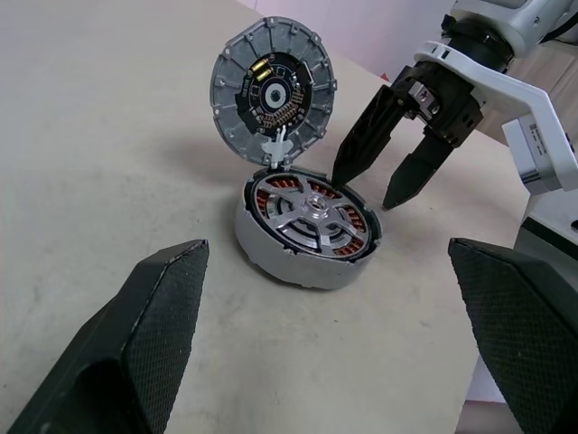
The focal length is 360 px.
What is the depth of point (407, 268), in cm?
26.1
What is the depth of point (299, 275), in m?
0.198
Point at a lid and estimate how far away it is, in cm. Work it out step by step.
Position in the image: (274, 83)
Edges: (251, 161), (293, 21)
Size in the image = sqrt((293 - 251)**2 + (161 - 21)**2) = 146 px
Physical size ~ 8.8 cm
Depth = focal length * physical size / size in the image = 360 * 8.8 / 146 = 21.7 cm
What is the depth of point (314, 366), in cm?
17.7
